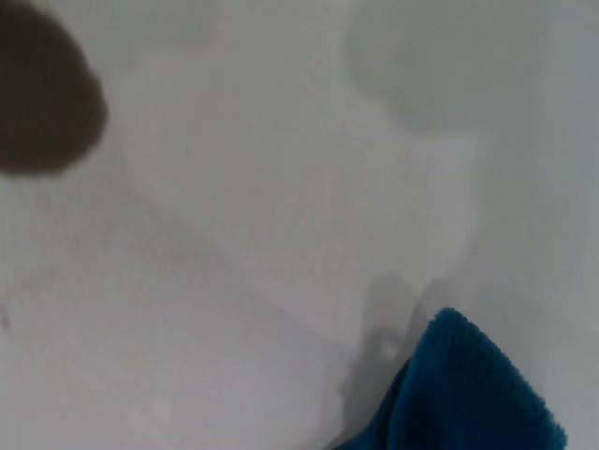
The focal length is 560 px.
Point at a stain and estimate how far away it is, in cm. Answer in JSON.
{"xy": [52, 103], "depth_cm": 21.2}
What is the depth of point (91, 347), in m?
0.217
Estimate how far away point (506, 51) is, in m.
0.226
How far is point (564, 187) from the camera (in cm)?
23.3
